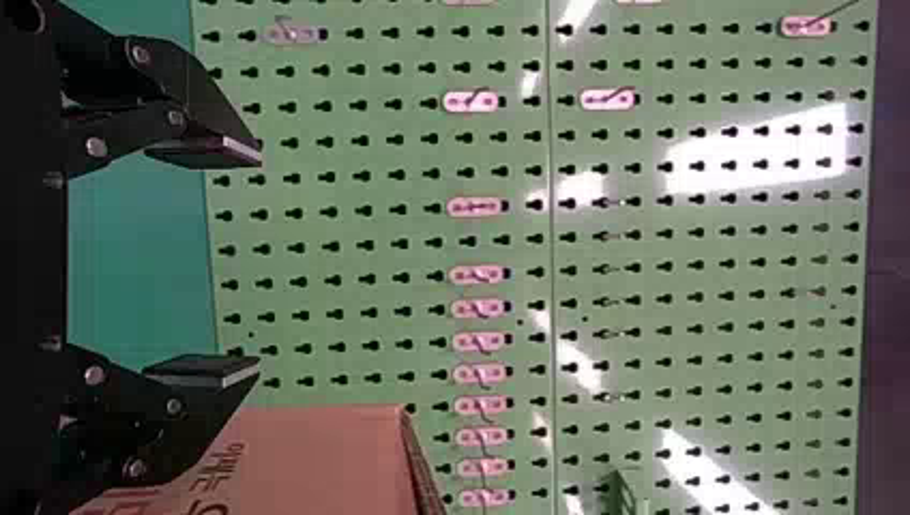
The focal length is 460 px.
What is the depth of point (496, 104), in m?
0.651
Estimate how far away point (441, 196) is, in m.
0.659
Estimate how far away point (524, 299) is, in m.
0.680
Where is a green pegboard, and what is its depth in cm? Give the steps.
Position in the image: (677, 234)
Opposite edges: (213, 257), (863, 257)
Apparent span = 863 − 213 = 650 px
Real span ≈ 96.2 cm
Distance from the camera = focal length × real span / apparent span = 460 × 96.2 / 650 = 68.1 cm
